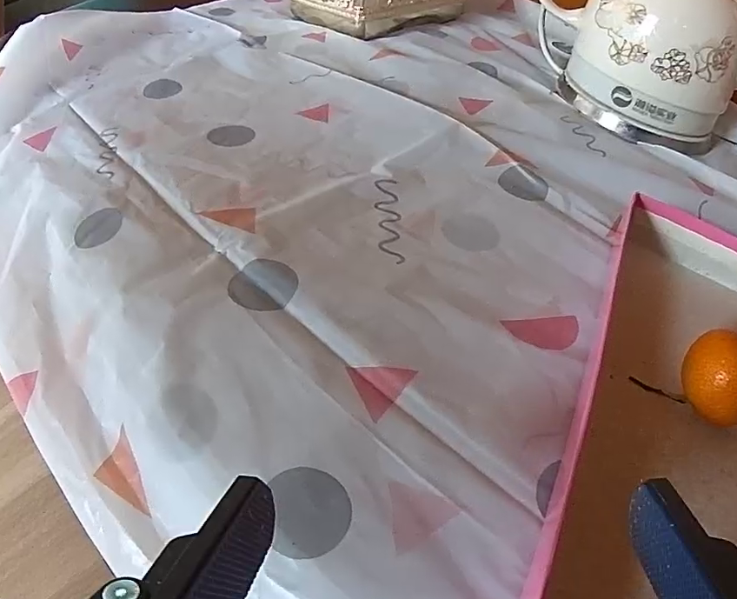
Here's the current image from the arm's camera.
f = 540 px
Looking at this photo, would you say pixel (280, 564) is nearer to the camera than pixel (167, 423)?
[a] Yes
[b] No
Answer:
[a]
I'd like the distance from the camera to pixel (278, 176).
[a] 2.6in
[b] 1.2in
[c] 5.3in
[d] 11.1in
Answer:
[d]
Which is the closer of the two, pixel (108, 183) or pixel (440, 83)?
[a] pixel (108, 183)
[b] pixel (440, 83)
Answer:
[a]
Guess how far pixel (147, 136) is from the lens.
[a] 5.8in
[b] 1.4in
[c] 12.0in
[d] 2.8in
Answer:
[c]
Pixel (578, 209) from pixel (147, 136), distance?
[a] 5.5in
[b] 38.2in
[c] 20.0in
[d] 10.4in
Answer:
[d]
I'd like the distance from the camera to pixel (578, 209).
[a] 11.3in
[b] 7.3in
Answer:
[a]
